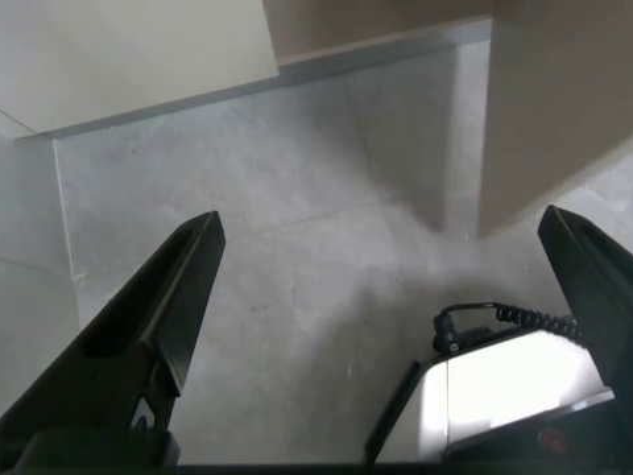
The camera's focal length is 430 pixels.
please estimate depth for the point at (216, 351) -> 72.3 centimetres
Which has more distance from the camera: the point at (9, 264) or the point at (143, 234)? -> the point at (143, 234)
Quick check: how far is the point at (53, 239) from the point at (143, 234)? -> 13.5 centimetres
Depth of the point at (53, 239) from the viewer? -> 73.9 centimetres
